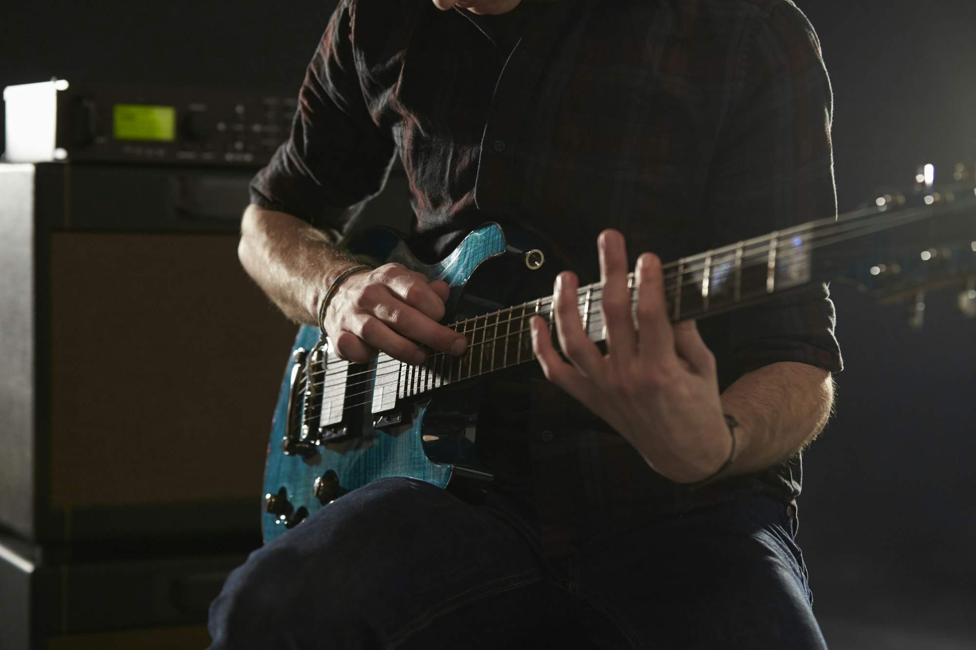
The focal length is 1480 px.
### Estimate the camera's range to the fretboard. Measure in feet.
Approximately 3.9 ft

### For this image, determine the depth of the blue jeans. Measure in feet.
Approximately 4.4 ft

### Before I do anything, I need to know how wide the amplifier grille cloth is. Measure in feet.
Approximately 1.2 ft

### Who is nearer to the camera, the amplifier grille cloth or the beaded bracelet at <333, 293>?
The beaded bracelet

